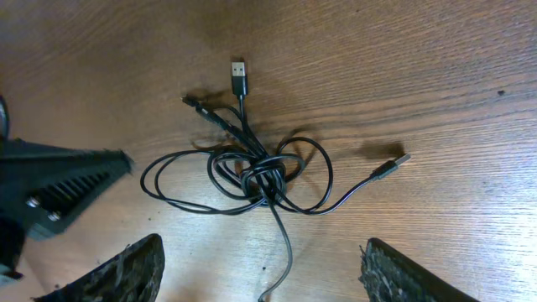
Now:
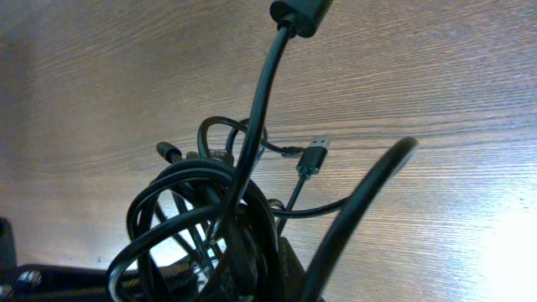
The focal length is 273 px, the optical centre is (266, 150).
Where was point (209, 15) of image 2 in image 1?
[152, 11]
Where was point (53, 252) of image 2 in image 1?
[58, 256]
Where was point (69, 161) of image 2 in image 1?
hidden
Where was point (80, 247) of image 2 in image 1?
[79, 250]
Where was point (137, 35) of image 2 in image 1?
[90, 39]
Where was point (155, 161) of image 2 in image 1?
hidden
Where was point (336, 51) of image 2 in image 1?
[280, 38]
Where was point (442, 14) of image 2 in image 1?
out of view
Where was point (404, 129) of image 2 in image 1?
[359, 116]
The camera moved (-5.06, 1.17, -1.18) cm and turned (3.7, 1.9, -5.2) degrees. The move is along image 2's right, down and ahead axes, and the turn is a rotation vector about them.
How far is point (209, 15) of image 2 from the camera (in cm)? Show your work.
Match in image 1: (152, 11)
Lens distortion: small
Without the rotation = (152, 11) rotated by (-3.7, -1.9, 5.2) degrees = (157, 21)
Disparity in x = 157 - 209 = -52 px
Pixels from centre = 157 - 266 = -109 px
Depth = (focal length * move right - pixels from centre * move ahead) / disparity = (273 * (-5.06) - (-109) * (-1.18)) / (-52) = (-1381.38 - 128.62) / (-52) = -1510 / (-52) = 29.0 cm
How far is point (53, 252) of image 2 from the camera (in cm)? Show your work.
Match in image 1: (58, 256)
Lens distortion: small
Without the rotation = (58, 256) rotated by (-3.7, -1.9, 5.2) degrees = (27, 259)
Disparity in x = 27 - 53 = -26 px
Pixels from centre = 27 - 266 = -239 px
Depth = (focal length * move right - pixels from centre * move ahead) / disparity = (273 * (-5.06) - (-239) * (-1.18)) / (-26) = (-1381.38 - 282.02) / (-26) = -1663.4 / (-26) = 64.0 cm
